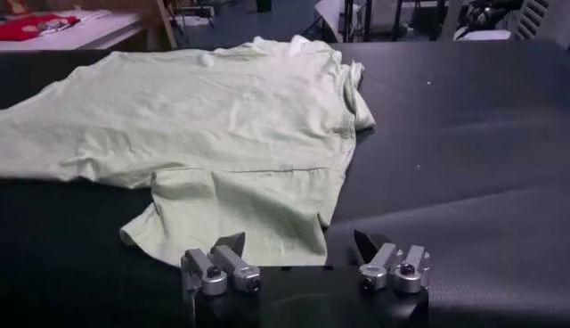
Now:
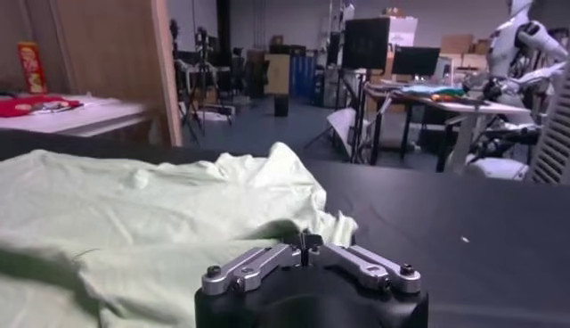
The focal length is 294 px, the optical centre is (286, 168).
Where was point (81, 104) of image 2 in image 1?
[78, 20]
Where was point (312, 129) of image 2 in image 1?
[299, 23]
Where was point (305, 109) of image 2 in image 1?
[288, 1]
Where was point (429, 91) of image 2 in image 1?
out of view
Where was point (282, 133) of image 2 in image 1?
[269, 29]
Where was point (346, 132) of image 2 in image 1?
[336, 20]
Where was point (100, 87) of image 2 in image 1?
[81, 1]
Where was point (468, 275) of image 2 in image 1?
[426, 101]
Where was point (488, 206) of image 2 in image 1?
[451, 60]
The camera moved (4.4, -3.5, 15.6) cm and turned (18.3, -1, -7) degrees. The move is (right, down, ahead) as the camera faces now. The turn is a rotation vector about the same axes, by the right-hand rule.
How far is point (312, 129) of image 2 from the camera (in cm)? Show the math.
Match in image 1: (299, 23)
Lens distortion: small
Without the rotation = (299, 23) rotated by (-18.3, 1, 7) degrees = (313, 129)
Parallax in x = 313 - 312 = 1 px, too small to triangulate
Depth ≈ 422.5 cm
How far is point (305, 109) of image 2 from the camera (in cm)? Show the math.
Match in image 1: (288, 1)
Lens distortion: small
Without the rotation = (288, 1) rotated by (-18.3, 1, 7) degrees = (305, 111)
Parallax in y = 111 - 109 = 2 px, too small to triangulate
Depth ≈ 577.3 cm
